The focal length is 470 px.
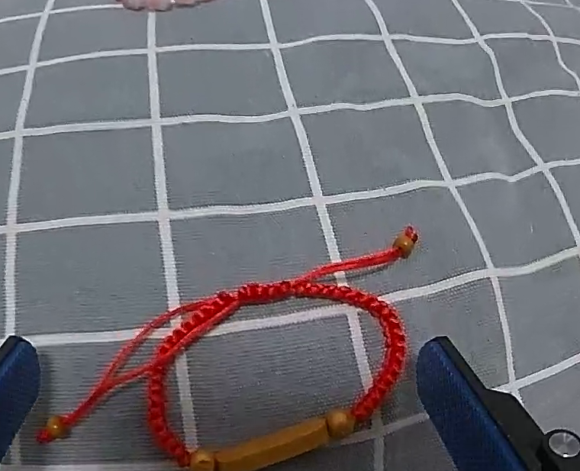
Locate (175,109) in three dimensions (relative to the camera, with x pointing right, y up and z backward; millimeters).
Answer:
(-40, 44, -158)

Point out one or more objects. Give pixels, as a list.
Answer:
- red braided cord bracelet (388, 334)

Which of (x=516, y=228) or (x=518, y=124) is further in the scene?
(x=518, y=124)

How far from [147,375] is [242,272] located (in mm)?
40

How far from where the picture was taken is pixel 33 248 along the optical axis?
0.418 ft

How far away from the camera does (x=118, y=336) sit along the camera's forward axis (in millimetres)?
121

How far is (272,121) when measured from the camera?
0.162m

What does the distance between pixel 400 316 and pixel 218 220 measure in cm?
6.2

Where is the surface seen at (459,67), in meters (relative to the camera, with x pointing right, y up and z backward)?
(0.076, 0.072, -0.187)

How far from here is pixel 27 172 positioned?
0.452ft

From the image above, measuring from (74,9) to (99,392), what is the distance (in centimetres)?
16.5

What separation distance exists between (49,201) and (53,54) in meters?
0.072

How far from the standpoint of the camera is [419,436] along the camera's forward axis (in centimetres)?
12.2

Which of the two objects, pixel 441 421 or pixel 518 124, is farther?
pixel 518 124

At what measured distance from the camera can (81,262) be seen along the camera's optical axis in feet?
0.421

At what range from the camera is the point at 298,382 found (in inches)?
4.88

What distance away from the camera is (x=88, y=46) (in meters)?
0.167
